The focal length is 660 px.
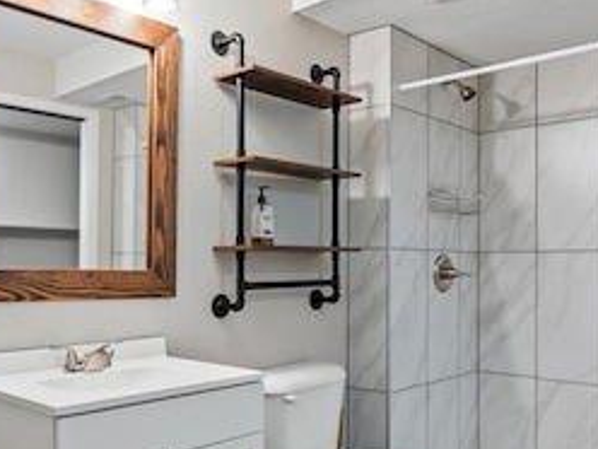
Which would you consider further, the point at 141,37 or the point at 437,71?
the point at 437,71

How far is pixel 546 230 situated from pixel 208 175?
173 cm

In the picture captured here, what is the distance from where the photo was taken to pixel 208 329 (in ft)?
7.34

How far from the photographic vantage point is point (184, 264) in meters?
2.17

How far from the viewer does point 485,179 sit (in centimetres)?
337

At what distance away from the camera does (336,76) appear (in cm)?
263

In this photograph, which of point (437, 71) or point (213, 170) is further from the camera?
point (437, 71)

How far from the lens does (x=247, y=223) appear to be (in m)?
2.36

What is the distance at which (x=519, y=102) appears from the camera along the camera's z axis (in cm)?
327

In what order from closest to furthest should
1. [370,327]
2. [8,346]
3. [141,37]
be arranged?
[8,346] < [141,37] < [370,327]

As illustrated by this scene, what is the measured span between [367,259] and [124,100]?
4.05 feet

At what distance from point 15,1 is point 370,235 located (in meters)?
1.60

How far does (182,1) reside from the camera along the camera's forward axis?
2202 millimetres

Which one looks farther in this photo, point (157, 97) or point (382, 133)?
point (382, 133)

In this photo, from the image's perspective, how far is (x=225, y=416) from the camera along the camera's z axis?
1.73m

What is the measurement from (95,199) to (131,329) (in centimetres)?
41

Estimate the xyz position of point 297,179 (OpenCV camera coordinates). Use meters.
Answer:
(-0.01, -0.17, 2.61)

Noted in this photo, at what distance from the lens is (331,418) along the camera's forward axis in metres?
2.42

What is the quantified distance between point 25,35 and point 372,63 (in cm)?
149

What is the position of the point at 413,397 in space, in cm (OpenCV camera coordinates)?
(48, 74, 280)

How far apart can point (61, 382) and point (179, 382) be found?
0.32m

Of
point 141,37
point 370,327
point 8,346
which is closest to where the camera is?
point 8,346

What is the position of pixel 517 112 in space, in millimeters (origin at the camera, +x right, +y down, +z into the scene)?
(1053, -536, 3280)
